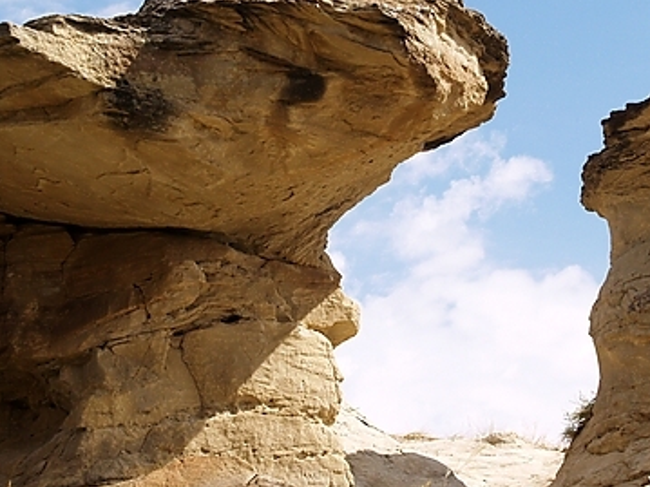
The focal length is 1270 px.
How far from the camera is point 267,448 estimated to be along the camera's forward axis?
6.46 meters

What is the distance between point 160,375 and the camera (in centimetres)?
633

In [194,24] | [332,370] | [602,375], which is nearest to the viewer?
[194,24]

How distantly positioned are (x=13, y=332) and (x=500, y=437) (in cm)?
666

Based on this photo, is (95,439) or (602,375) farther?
(602,375)

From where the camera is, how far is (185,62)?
578cm

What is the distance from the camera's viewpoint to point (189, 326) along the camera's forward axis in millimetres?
6512

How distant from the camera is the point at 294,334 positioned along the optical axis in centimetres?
682

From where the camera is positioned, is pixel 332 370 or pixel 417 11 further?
pixel 332 370

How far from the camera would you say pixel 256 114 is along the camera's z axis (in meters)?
5.83

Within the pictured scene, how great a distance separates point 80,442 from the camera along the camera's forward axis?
19.9ft

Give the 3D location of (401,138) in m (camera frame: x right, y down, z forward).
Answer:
(0.37, -0.51, 6.15)

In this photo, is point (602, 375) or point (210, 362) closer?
point (210, 362)

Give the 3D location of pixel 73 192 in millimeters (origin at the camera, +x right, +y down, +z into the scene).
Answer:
(-1210, -245, 6227)

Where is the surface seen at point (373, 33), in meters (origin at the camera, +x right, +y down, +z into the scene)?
(0.22, -0.94, 5.68)

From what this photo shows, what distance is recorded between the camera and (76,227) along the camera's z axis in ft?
22.0

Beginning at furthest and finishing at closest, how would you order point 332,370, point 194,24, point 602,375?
point 602,375 → point 332,370 → point 194,24

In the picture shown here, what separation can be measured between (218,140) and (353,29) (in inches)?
32.0

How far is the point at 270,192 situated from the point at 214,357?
883mm

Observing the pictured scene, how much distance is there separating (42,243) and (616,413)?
4201mm

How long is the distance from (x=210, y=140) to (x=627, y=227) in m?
4.36

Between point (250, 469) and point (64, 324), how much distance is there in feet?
3.86

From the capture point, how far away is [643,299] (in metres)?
8.72
